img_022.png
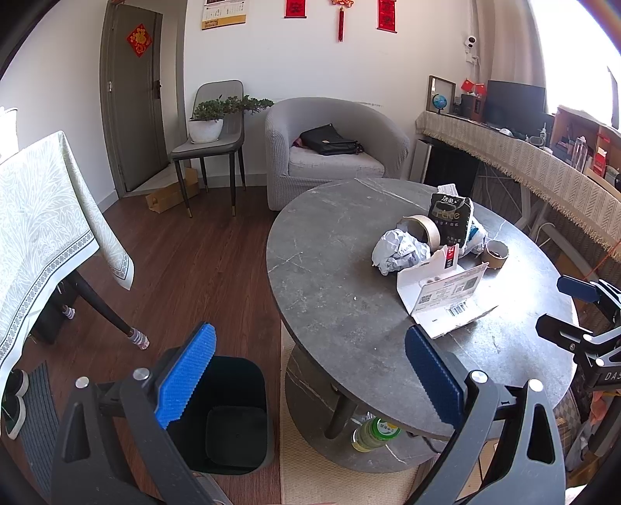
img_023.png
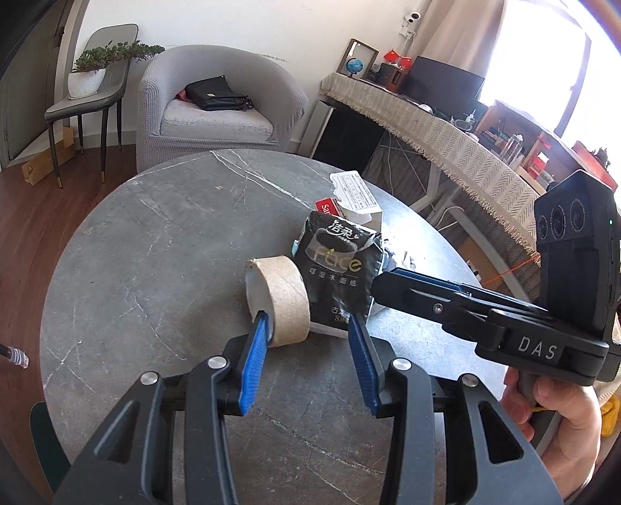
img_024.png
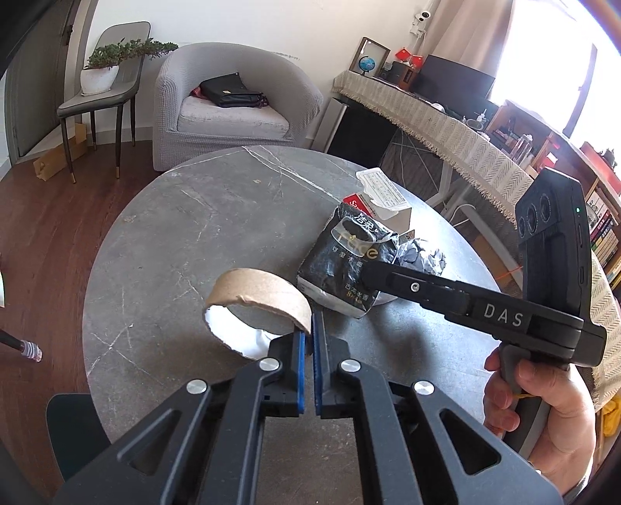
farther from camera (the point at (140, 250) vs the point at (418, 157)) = the point at (418, 157)
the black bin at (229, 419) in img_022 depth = 20.3in
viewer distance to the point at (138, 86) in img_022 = 57.1in
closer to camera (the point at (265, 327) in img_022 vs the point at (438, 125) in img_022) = the point at (265, 327) in img_022
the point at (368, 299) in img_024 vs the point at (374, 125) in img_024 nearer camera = the point at (368, 299) in img_024
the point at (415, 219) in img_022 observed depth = 9.6in
